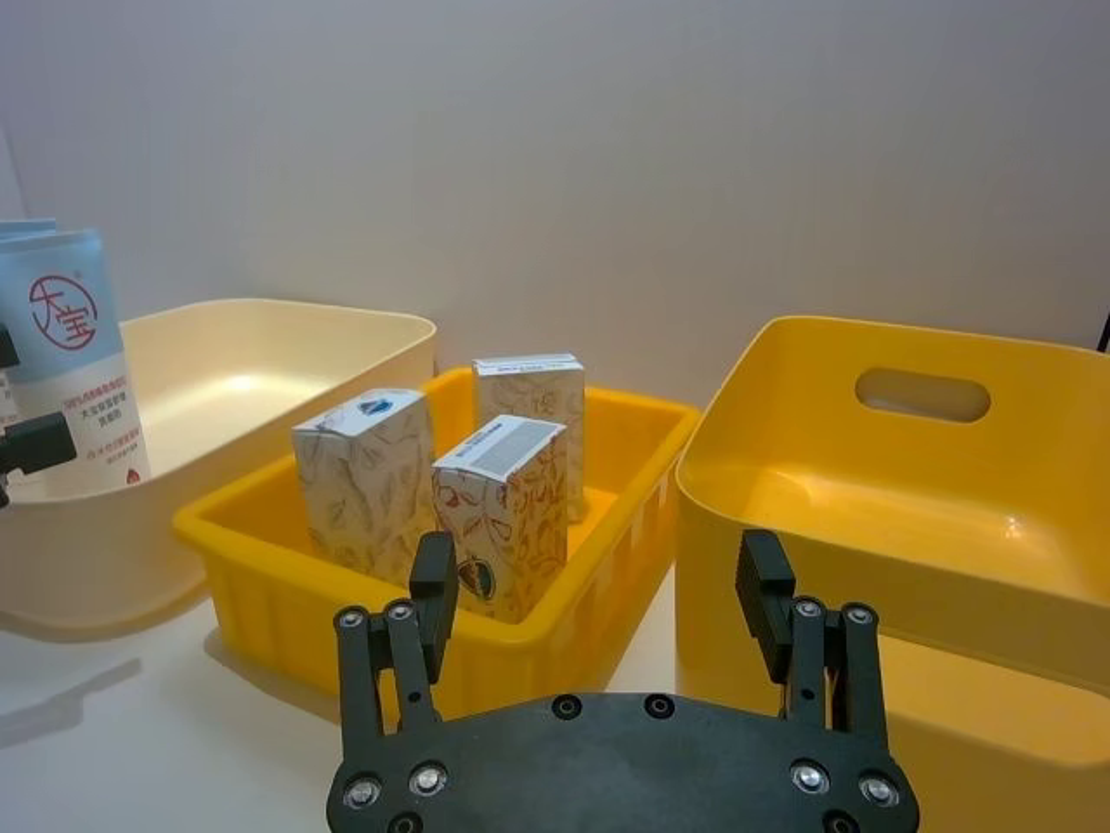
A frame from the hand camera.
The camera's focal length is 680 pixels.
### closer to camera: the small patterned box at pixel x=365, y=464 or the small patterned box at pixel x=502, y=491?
The small patterned box at pixel x=502, y=491

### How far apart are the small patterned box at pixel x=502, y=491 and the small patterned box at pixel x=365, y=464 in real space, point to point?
~7.6 cm

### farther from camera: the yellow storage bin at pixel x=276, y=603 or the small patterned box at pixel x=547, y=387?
The small patterned box

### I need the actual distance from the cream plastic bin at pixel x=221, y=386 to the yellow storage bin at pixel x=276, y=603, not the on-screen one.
~41.3 cm

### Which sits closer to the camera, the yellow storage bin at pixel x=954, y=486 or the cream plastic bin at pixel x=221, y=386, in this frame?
The yellow storage bin

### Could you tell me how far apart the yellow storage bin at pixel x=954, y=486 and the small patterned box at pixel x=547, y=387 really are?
~28.0 cm

